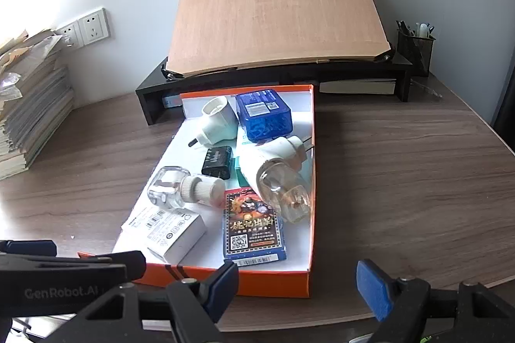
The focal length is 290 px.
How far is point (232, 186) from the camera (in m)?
0.345
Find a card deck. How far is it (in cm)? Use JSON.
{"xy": [251, 228], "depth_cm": 27.6}
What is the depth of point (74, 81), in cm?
58.6
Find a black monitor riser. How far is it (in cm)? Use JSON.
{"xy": [277, 76], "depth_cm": 46.0}
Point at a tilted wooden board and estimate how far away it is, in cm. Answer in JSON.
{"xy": [277, 22], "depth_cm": 45.4}
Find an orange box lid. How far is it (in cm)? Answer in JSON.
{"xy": [273, 284], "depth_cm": 22.5}
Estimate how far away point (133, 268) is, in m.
0.160
